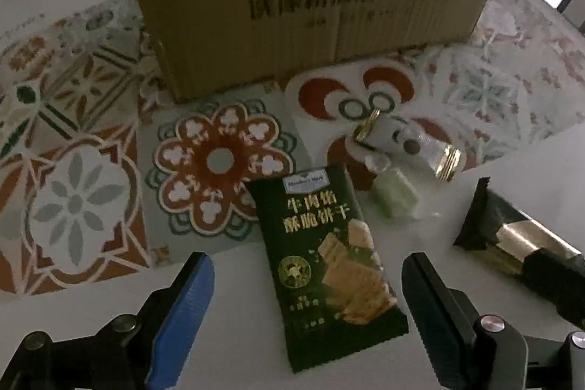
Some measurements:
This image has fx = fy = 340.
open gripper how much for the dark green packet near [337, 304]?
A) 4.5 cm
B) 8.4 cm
A)
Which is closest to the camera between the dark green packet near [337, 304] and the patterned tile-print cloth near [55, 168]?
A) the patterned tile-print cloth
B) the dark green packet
B)
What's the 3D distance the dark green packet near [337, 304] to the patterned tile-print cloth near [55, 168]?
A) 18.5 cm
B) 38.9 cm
A)
